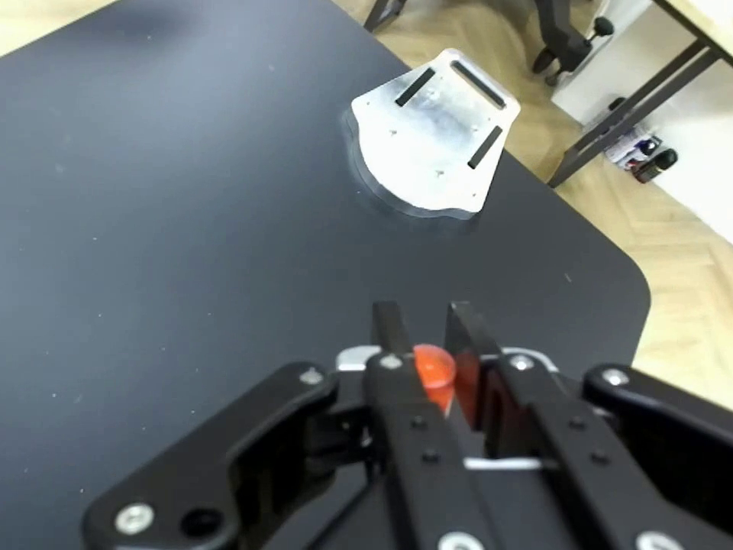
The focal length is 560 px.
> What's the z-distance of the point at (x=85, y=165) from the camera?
About 0.482 m.
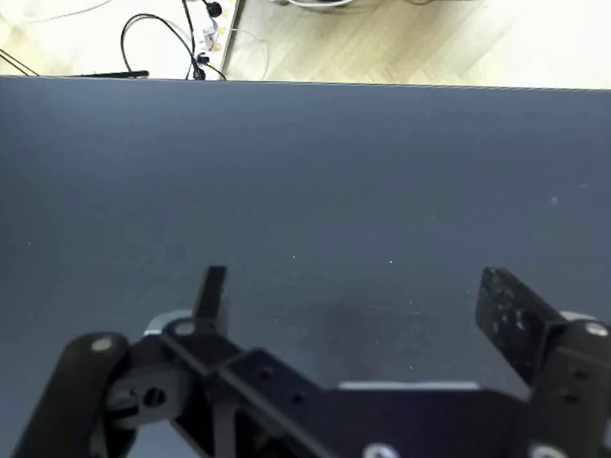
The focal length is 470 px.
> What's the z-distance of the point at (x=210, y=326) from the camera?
About 0.117 m.
